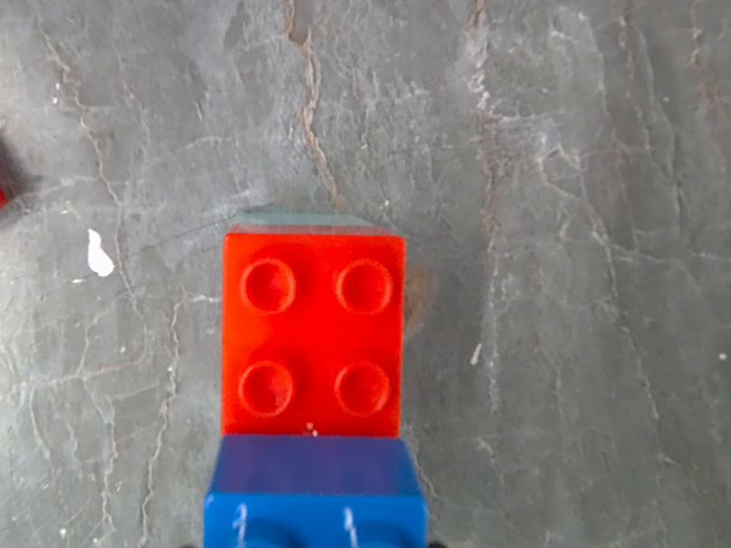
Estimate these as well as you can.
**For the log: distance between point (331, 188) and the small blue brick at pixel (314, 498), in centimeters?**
Around 8.7 centimetres, point to point.

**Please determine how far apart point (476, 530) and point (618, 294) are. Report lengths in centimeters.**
Close to 7.3 centimetres.

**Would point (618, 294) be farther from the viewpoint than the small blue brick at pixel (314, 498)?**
Yes.

